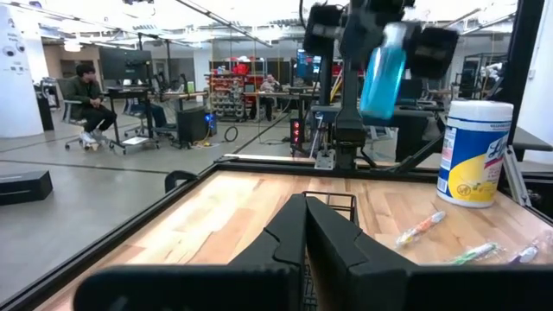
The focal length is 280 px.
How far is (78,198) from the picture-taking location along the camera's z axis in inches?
87.38

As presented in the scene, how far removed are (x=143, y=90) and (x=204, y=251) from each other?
11.574ft

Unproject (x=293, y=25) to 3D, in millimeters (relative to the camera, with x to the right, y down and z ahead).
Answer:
(236, -2187, 4597)

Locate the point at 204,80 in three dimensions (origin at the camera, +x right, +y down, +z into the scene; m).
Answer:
(-1.265, -1.310, 4.732)

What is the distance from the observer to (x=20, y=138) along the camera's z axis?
150.00 inches

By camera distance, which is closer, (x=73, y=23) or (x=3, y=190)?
(x=3, y=190)

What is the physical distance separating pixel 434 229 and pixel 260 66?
4.51 meters

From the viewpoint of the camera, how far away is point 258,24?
4.57 meters

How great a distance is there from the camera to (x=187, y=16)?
175.75 inches

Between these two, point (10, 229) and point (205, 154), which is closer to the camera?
point (10, 229)

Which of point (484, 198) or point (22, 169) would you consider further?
point (22, 169)

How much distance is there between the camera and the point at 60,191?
2343 mm

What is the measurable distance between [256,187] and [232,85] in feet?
13.96

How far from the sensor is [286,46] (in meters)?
4.71

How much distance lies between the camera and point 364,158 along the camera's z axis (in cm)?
73.0

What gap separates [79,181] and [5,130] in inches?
81.47

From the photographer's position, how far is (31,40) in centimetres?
399.8
